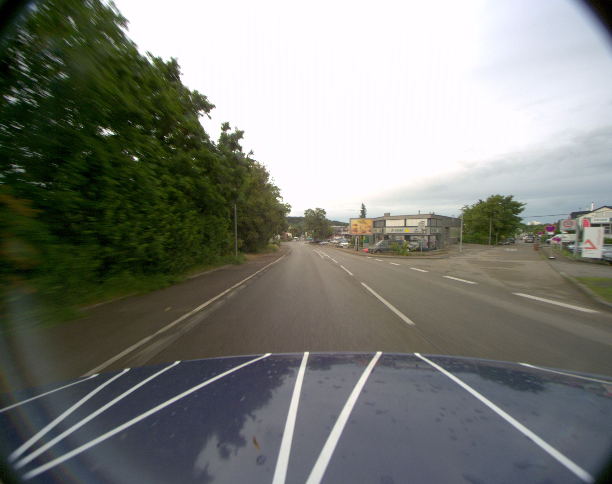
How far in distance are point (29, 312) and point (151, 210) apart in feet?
11.8

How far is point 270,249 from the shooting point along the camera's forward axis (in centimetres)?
3038

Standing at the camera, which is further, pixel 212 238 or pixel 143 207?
pixel 212 238

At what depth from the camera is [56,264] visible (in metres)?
4.24

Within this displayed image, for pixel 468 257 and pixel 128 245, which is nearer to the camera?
pixel 128 245

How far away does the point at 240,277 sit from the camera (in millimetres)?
9764

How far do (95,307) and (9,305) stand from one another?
53.5 inches

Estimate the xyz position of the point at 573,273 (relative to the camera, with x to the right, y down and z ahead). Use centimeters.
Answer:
(1248, 135, 1007)

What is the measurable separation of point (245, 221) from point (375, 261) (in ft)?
40.6

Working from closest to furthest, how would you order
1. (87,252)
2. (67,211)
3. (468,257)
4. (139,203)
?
(67,211), (87,252), (139,203), (468,257)

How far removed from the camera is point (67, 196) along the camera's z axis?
16.2ft

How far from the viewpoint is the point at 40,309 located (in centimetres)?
399

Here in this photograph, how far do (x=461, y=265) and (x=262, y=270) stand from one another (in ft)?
39.8

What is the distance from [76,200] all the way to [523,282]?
1376cm

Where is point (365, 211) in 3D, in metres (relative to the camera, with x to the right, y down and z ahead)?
(15.50, -8.85, 57.38)

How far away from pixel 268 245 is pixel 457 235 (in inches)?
1705

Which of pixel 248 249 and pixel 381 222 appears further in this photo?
pixel 381 222

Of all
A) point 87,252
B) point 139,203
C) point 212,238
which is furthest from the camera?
point 212,238

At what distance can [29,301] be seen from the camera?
3708 mm

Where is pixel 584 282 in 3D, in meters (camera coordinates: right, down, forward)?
(9.42, 1.29, 7.30)

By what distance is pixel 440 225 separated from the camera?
38.9 m

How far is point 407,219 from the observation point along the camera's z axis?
38.1 m

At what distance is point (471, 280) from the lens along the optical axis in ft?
27.0
